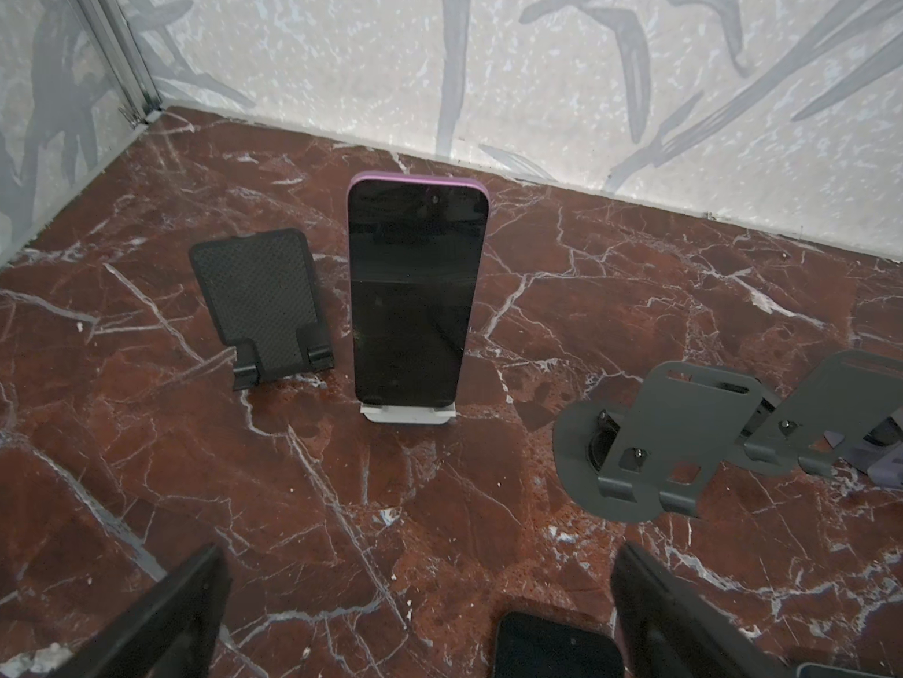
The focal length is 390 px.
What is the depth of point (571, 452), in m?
0.283
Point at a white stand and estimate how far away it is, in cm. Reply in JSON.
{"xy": [381, 413], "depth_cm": 27.9}
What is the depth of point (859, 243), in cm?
44.8
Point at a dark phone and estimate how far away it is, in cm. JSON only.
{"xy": [550, 657], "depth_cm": 21.5}
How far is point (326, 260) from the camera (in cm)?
36.0
